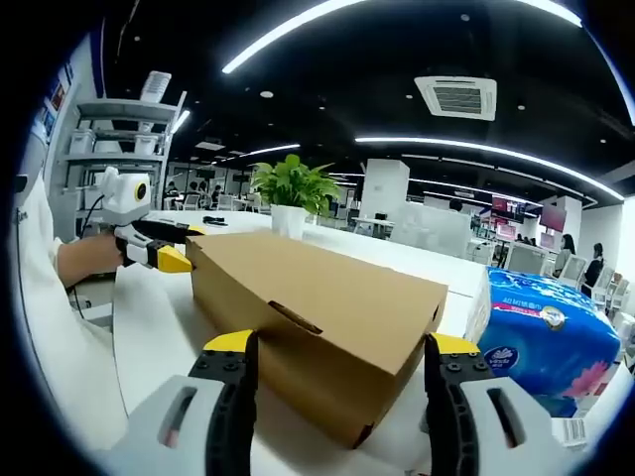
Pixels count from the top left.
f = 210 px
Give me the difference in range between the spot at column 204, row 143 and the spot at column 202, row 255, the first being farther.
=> 400 cm.
